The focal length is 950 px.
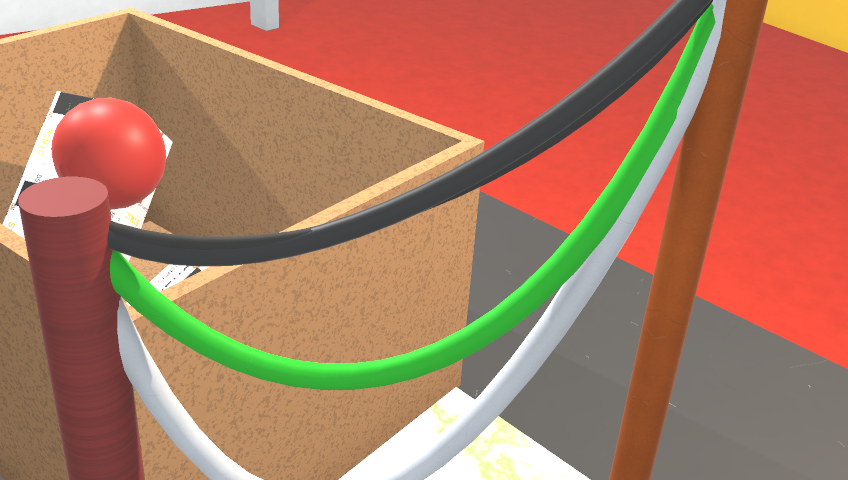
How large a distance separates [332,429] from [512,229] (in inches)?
16.31

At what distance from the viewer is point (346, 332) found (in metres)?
0.620

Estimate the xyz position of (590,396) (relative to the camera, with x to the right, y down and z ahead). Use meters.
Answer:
(0.136, 0.128, 0.780)

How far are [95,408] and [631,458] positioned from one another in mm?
206

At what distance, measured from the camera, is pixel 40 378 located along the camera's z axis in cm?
55.6

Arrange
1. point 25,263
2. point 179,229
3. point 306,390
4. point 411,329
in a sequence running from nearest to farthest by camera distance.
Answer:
point 25,263 < point 306,390 < point 411,329 < point 179,229

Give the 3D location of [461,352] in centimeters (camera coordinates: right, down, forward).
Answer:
(1.4, 4.1, 34.9)

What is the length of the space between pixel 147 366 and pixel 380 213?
104 mm

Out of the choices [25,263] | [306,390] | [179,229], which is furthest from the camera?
[179,229]

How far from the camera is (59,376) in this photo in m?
0.332

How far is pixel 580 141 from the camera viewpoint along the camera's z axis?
123.76 inches

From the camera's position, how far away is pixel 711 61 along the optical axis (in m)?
0.297

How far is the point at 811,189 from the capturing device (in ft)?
9.635

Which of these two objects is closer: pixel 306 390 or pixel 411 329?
pixel 306 390

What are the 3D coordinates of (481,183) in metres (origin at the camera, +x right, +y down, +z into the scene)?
(0.019, -0.019, 0.316)

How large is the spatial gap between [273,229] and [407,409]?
0.721 feet

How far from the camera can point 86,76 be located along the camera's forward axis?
0.852 m

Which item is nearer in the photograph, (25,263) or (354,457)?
(25,263)

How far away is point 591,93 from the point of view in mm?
301

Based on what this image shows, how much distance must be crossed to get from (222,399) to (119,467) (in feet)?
0.613

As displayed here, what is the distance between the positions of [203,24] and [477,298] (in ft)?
10.873

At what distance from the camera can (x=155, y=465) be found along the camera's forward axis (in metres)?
0.519
